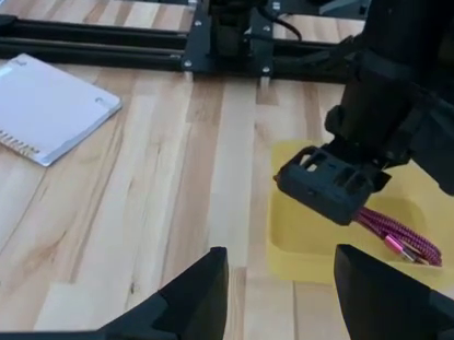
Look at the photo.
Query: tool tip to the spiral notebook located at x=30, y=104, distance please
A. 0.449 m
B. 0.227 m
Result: A. 0.449 m
